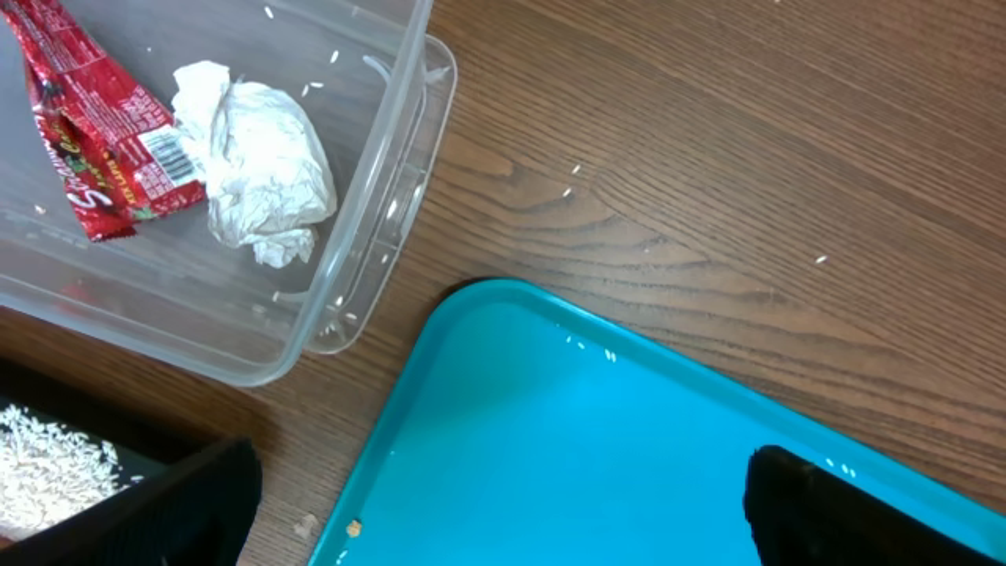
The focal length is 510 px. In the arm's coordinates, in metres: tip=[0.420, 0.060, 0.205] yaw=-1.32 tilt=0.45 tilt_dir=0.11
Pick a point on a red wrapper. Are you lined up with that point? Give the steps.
Red wrapper: pixel (123, 165)
Going straight down, the gripper lands at: (480, 337)
Offset right in the image: about -0.167 m
Offset up in the image: about 0.085 m
Image right, in the arm's axes = (cos(yaw), sin(yaw)) = (cos(-1.32), sin(-1.32)) = (0.248, -0.969)
Image up, in the arm's axes = (-sin(yaw), cos(yaw)) = (0.969, 0.248)
Move = offset right * image right + offset up * image up = -0.167 * (0.248, -0.969) + 0.085 * (0.969, 0.248) = (0.041, 0.183) m
Goal = tip + move = (0.420, 0.060) + (0.041, 0.183) = (0.461, 0.243) m
Distance to move = sqrt(0.041^2 + 0.183^2) = 0.188 m
Lined up (within 0.02 m)? 0.188 >= 0.02, so no
